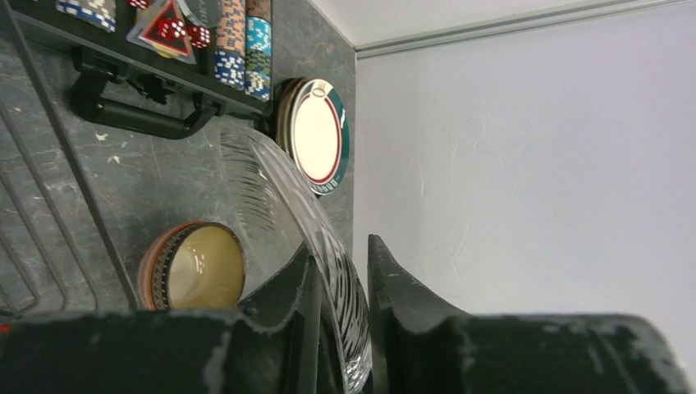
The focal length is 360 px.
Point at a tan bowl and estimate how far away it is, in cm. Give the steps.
Position in the image: (192, 264)
Edge pixels: (141, 266), (244, 263)
Size in the image = sqrt((244 - 141)^2 + (266 - 263)^2) = 103 px
Actual size ≈ 11.2 cm
Distance = focal length * actual size / size in the image = 360 * 11.2 / 103 = 39.1 cm
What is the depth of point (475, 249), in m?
0.80
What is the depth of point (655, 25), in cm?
69.3
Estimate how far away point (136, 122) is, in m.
0.36
